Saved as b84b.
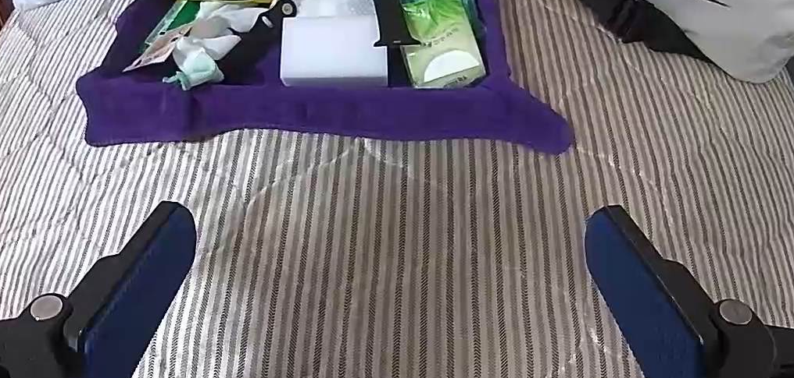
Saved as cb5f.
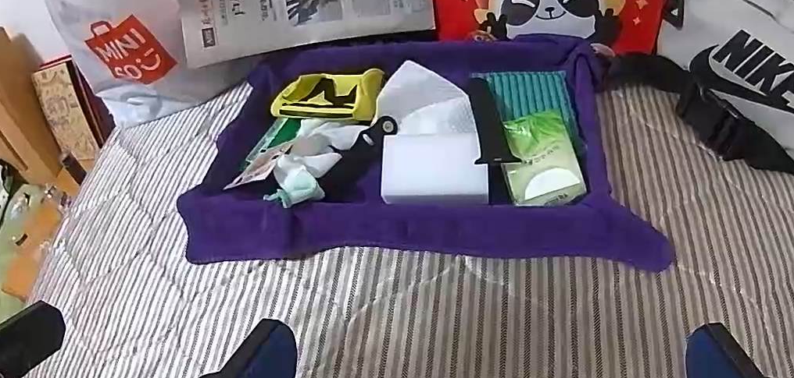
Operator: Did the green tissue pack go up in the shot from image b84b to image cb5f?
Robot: no
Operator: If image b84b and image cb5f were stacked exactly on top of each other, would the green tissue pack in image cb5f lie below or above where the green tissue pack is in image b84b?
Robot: below
